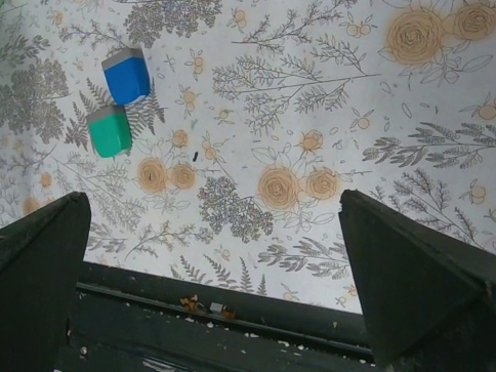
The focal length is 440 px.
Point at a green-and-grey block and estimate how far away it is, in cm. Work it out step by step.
Position in the image: (108, 121)
Endpoints: (104, 107), (115, 155)
Size in the image = sqrt((115 - 104)^2 + (155 - 107)^2) = 49 px
Physical size: about 5.3 cm
Distance = focal length * physical size / size in the image = 440 * 5.3 / 49 = 47.6 cm
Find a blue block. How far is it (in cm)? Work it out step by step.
Position in the image: (126, 71)
Endpoints: (119, 52), (135, 99)
Size in the image = sqrt((135 - 119)^2 + (99 - 52)^2) = 50 px
Physical size: about 5.2 cm
Distance = focal length * physical size / size in the image = 440 * 5.2 / 50 = 45.8 cm
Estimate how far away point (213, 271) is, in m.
0.46
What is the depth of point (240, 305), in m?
0.46
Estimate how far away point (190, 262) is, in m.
0.47
